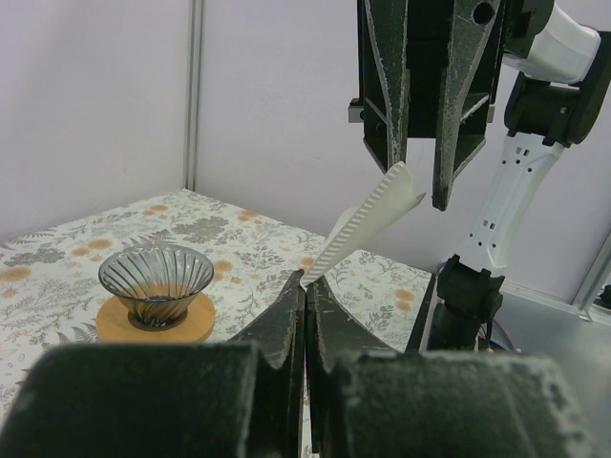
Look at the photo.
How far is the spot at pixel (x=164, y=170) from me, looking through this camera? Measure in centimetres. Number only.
99.4
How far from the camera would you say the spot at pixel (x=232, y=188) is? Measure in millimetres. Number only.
1048
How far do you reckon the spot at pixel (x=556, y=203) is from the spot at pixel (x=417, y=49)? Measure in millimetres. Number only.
727
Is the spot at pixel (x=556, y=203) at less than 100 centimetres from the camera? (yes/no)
Yes
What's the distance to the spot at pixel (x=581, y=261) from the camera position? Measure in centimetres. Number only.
77.1
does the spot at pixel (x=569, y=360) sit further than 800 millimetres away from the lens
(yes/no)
No
